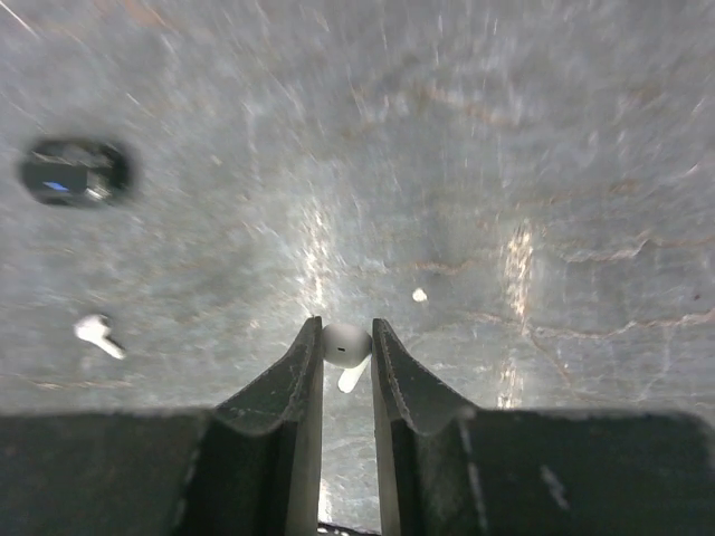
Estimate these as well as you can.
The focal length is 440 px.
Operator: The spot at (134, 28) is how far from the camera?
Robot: 0.244 meters.
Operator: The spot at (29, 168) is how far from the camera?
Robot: 0.244 meters.
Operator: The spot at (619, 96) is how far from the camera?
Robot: 0.199 meters.
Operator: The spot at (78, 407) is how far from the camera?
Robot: 0.296 meters.
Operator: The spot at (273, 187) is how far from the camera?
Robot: 0.241 meters.
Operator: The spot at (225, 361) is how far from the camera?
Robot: 0.265 meters.
